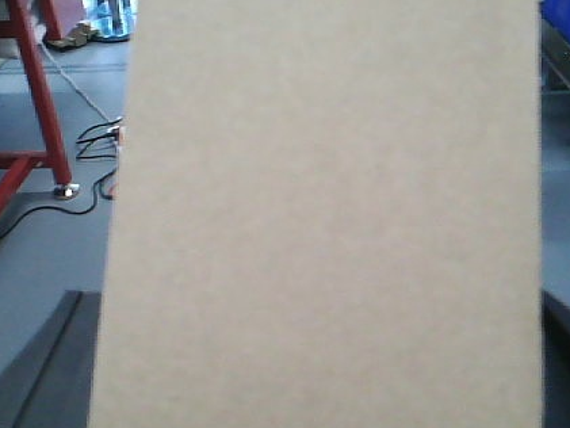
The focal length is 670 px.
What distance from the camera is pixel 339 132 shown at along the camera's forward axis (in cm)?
7.7

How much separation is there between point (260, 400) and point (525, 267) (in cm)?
3.3

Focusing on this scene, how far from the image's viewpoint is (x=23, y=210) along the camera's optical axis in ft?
6.92

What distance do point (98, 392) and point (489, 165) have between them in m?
0.05

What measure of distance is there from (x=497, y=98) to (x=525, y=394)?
0.109ft

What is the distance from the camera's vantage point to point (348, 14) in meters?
0.08

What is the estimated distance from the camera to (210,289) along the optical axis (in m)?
0.08

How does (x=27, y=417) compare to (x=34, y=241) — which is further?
(x=34, y=241)

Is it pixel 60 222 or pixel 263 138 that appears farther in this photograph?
pixel 60 222

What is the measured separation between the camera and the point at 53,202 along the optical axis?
6.983 feet

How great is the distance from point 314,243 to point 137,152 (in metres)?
0.02

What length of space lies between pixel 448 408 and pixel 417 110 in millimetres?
33

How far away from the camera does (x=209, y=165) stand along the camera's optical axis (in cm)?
7.8

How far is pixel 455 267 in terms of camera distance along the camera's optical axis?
0.08m

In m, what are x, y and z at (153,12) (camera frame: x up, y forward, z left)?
(0.024, 0.080, 0.016)

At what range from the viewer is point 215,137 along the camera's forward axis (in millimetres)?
78

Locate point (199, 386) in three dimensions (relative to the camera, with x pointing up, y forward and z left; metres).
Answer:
(-0.019, 0.075, 0.009)

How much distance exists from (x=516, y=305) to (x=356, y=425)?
0.073 feet

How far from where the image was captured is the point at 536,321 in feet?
0.25

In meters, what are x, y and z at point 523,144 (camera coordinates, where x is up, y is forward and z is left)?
(0.008, 0.078, -0.028)
